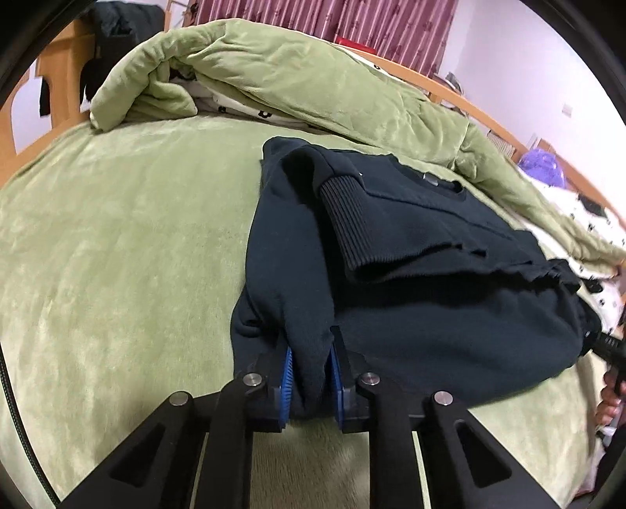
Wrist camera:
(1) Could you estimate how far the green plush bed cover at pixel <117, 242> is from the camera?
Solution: 0.152 meters
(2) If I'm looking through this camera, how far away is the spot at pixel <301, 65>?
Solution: 0.377 meters
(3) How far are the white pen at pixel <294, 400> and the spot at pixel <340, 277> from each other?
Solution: white pen not visible
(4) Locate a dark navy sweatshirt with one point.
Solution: <411, 282>
